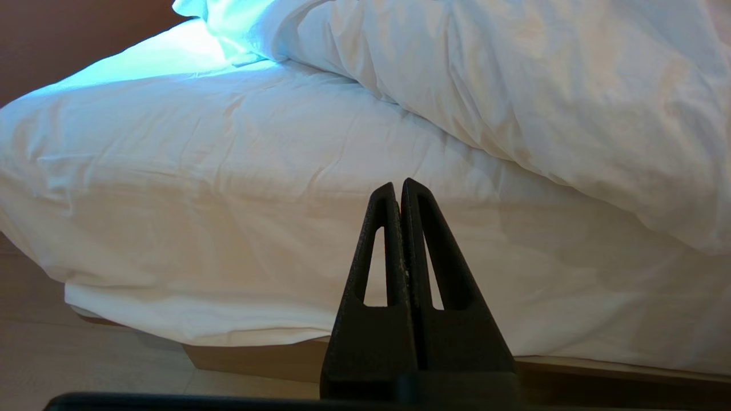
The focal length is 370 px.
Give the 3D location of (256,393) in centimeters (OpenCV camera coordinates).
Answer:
(-22.6, 37.4, 75.5)

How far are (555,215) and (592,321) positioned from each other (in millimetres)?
149

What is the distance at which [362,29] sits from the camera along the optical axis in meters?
0.417

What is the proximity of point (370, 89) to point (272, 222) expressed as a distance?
0.193m

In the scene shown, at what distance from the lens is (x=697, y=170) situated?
244 millimetres

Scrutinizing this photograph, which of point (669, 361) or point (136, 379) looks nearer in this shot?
point (669, 361)

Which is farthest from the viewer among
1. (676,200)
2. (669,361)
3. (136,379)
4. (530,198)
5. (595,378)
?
(136,379)

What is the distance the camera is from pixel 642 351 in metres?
0.430

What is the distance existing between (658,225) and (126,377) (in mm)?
949

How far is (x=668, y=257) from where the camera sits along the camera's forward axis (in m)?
0.360

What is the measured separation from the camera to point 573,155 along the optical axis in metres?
0.272

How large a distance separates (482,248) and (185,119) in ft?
1.223

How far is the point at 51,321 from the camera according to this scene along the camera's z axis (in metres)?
0.894

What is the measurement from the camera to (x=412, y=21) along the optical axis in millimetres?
378

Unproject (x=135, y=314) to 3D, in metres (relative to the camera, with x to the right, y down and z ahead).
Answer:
(-0.332, 0.149, 0.528)

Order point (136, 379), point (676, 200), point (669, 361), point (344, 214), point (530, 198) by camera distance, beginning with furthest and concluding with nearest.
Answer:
point (136, 379) → point (669, 361) → point (344, 214) → point (530, 198) → point (676, 200)

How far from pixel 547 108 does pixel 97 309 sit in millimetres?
625

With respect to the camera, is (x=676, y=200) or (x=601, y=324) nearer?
(x=676, y=200)

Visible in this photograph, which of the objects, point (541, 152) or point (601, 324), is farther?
point (601, 324)

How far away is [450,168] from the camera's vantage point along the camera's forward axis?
0.376 meters

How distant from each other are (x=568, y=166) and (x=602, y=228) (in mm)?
123

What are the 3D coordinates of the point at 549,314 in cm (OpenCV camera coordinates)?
(20.8, 11.9, 42.2)

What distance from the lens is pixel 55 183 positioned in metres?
0.457
